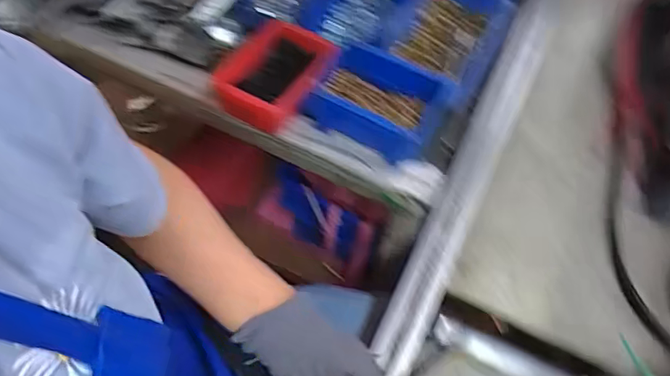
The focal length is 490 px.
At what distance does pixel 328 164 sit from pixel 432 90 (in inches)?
5.96

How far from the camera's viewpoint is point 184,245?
1.367 feet

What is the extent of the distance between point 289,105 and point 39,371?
45.9 centimetres

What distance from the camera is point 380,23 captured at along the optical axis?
0.66 metres

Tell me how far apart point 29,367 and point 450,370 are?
15.08 inches

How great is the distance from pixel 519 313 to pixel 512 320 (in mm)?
12

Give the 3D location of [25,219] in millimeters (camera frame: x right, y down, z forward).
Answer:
(-150, 15, 238)

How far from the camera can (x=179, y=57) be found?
2.202 ft

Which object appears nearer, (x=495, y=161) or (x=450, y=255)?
(x=450, y=255)

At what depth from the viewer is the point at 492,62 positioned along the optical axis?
0.68 m

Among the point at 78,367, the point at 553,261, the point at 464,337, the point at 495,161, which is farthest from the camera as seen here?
the point at 495,161

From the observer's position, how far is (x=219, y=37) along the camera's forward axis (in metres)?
0.69

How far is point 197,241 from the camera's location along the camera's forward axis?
418 millimetres

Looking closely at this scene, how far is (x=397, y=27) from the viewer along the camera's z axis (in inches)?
25.84

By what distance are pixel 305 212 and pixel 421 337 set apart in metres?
0.34

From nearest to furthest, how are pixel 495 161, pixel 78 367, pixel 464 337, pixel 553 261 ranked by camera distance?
1. pixel 78 367
2. pixel 464 337
3. pixel 553 261
4. pixel 495 161

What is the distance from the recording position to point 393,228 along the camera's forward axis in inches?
24.41

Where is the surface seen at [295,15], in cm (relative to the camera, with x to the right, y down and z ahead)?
(-5.6, -24.4, 69.5)

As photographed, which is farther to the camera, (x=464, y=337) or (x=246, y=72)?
(x=246, y=72)

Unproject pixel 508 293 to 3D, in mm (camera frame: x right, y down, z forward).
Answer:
(192, 117, 544)

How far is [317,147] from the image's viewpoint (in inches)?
23.61

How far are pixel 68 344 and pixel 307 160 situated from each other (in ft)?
1.33

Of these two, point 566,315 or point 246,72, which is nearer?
point 566,315
